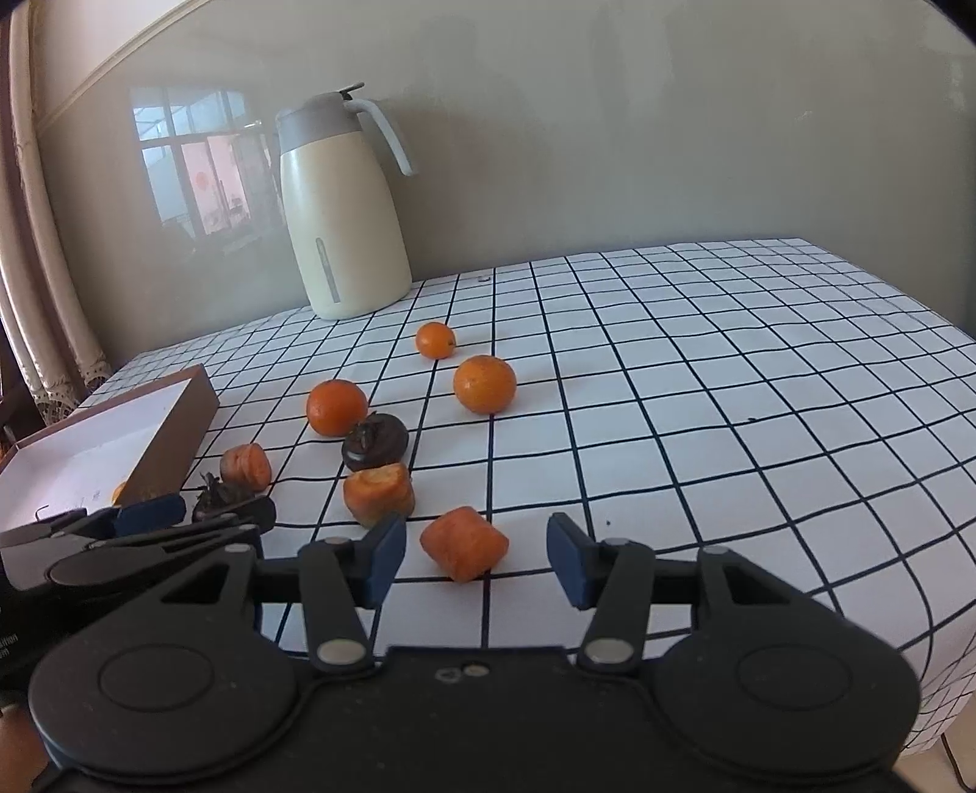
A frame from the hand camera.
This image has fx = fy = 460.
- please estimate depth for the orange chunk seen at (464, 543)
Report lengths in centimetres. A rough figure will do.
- It's 17 centimetres away.
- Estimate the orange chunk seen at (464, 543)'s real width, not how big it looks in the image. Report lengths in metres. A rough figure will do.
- It's about 0.03 metres across.
